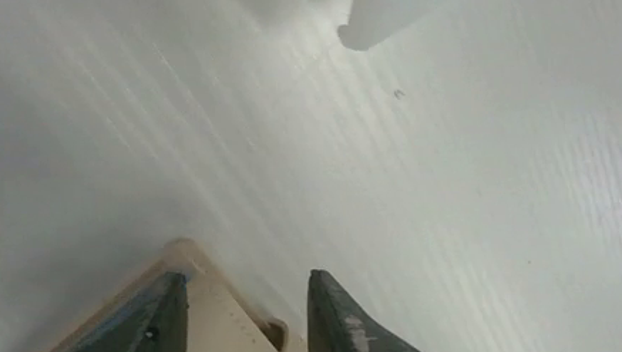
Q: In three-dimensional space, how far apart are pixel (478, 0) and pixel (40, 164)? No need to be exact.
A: I'd say 13 cm.
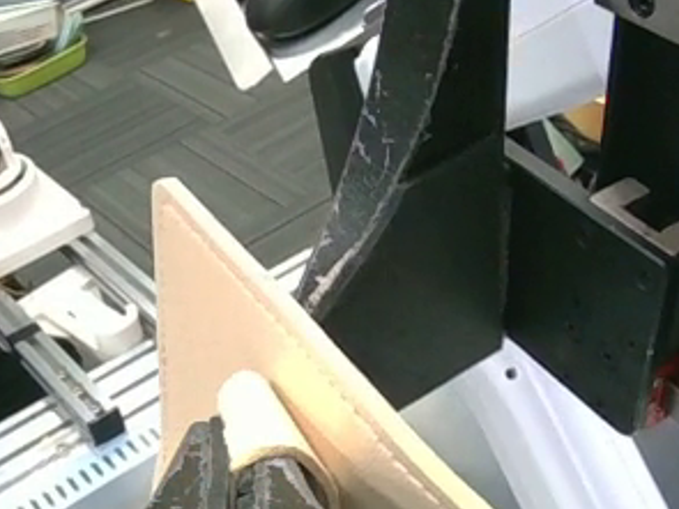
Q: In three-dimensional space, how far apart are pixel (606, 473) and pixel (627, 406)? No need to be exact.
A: I'd say 25 cm.
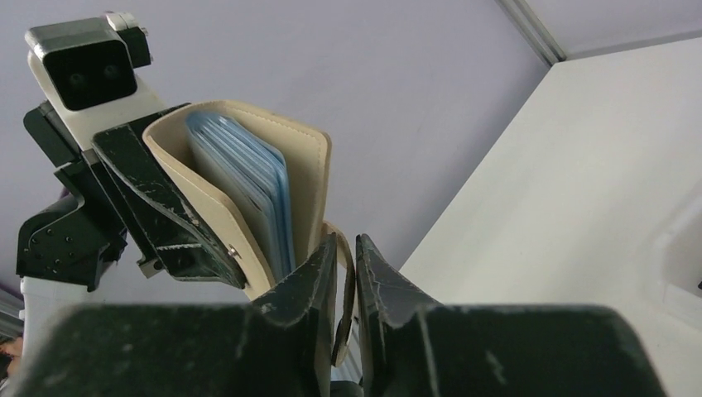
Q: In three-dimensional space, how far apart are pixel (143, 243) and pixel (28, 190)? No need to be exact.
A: I'd say 52 cm.
